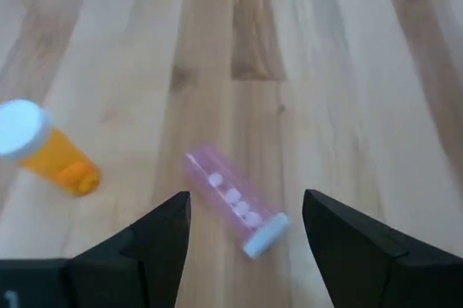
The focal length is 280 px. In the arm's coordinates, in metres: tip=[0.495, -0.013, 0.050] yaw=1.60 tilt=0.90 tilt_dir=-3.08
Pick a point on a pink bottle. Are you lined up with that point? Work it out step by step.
Pink bottle: pixel (235, 199)
Where the gripper would land if it went straight down: (245, 234)
Error right in the picture ≈ -0.005 m
Error up in the picture ≈ 0.020 m
Picture right, in the arm's axes = (cos(yaw), sin(yaw)) = (cos(1.60), sin(1.60)) = (-0.029, 1.000)
Picture up, in the arm's axes = (-sin(yaw), cos(yaw)) = (-1.000, -0.029)
Move = error right · picture right + error up · picture up = -0.005 · (-0.029, 1.000) + 0.020 · (-1.000, -0.029) = (-0.020, -0.006) m
Goal = tip + move = (0.495, -0.013) + (-0.020, -0.006) = (0.475, -0.019) m
Length of the move = √((-0.020)² + (-0.006)²) = 0.021 m
Lined up (within 0.02 m)? 0.021 ≥ 0.02, so no
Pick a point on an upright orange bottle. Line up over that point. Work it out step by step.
Upright orange bottle: pixel (40, 149)
Where the gripper would land if it went straight down: (245, 234)
Error right in the picture ≈ -0.088 m
Error up in the picture ≈ 0.023 m
Picture right, in the arm's axes = (cos(yaw), sin(yaw)) = (cos(1.60), sin(1.60)) = (-0.029, 1.000)
Picture up, in the arm's axes = (-sin(yaw), cos(yaw)) = (-1.000, -0.029)
Move = error right · picture right + error up · picture up = -0.088 · (-0.029, 1.000) + 0.023 · (-1.000, -0.029) = (-0.020, -0.089) m
Goal = tip + move = (0.495, -0.013) + (-0.020, -0.089) = (0.475, -0.102) m
Length of the move = √((-0.020)² + (-0.089)²) = 0.091 m
Lined up already (within 0.02 m)? 0.091 ≥ 0.02, so no
